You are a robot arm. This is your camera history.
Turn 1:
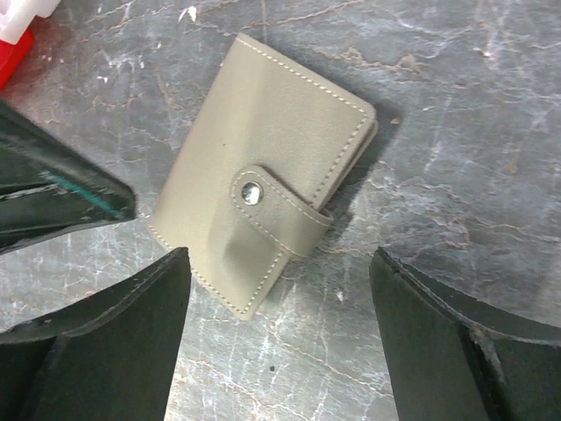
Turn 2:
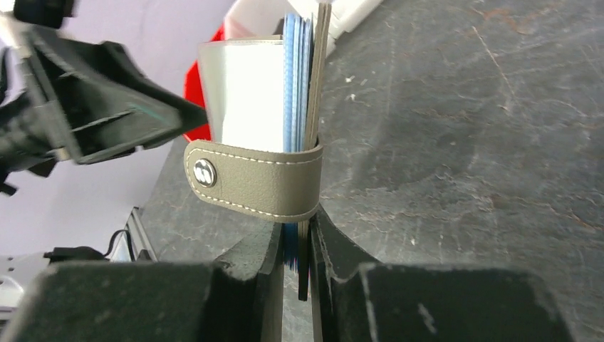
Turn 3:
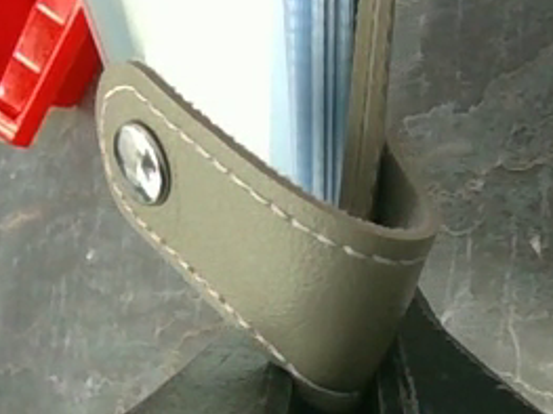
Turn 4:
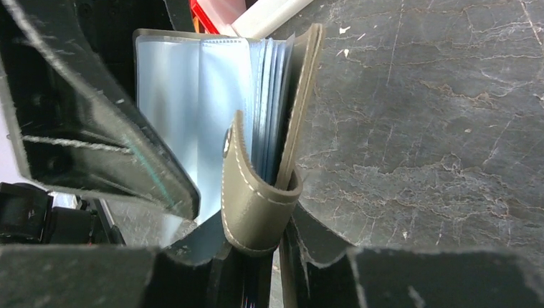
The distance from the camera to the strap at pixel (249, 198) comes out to 77 mm.
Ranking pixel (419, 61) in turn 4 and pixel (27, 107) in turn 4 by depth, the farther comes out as pixel (419, 61) in turn 4.
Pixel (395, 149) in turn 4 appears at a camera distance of 219 mm.
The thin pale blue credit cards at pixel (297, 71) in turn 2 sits 94 mm from the camera.
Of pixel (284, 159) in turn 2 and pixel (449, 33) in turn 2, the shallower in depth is pixel (284, 159) in turn 2.
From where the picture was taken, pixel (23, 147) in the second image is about 258 mm away.
